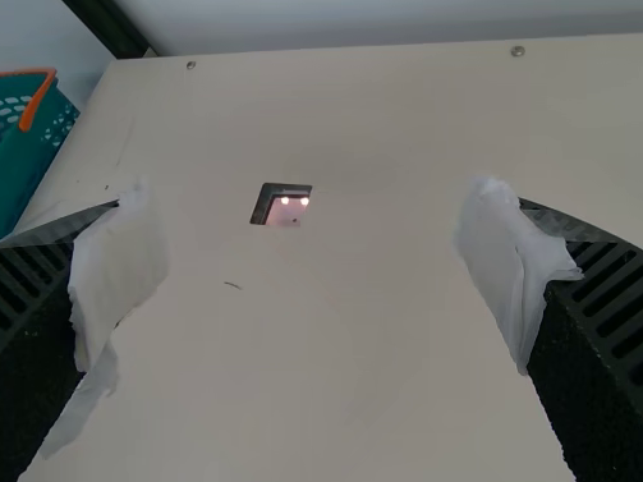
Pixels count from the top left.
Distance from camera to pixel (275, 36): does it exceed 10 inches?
yes

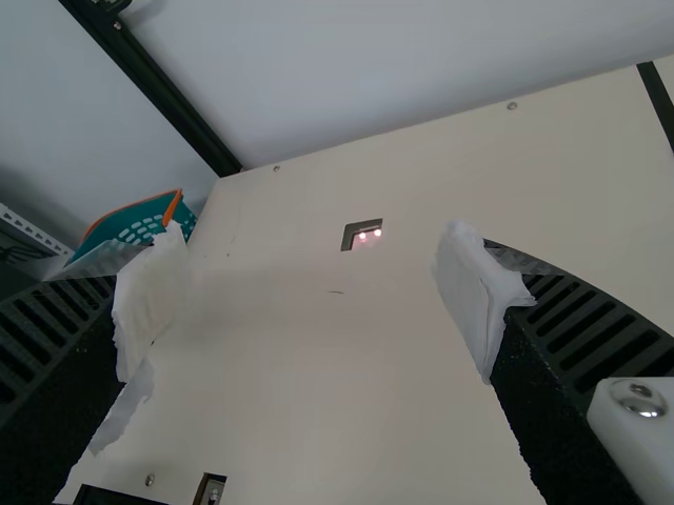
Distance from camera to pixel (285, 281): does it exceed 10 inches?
yes

